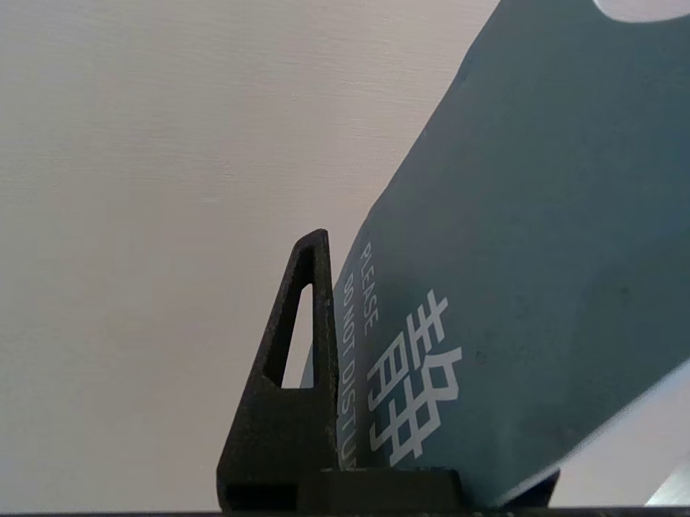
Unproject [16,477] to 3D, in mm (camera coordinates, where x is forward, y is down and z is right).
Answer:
(253, 127, -191)

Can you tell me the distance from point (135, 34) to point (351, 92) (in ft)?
0.263

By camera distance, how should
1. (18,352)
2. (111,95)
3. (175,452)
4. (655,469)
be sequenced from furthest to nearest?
(655,469), (175,452), (18,352), (111,95)

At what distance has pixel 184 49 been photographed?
162mm

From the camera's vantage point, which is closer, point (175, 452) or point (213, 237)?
point (213, 237)

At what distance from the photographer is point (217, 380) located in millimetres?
246

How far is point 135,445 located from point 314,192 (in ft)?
0.605

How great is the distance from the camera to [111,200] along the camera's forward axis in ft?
0.602

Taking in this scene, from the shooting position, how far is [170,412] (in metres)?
0.252

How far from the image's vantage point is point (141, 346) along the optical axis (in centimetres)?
22.4

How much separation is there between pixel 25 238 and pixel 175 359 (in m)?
0.090

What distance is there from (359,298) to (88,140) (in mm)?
121

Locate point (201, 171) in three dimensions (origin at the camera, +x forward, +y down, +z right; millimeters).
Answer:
(186, -35, -59)

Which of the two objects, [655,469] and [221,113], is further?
[655,469]

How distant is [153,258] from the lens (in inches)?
7.92

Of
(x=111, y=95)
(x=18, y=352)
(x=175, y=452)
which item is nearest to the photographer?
(x=111, y=95)

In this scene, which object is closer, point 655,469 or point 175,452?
point 175,452

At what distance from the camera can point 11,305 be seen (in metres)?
0.197

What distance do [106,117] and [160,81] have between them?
0.080 ft

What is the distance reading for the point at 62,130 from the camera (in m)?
0.166

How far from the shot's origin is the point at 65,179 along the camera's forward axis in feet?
0.575

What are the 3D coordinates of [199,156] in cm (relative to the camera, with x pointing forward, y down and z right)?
(18.3, -4.0, -5.9)

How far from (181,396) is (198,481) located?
7.9 centimetres
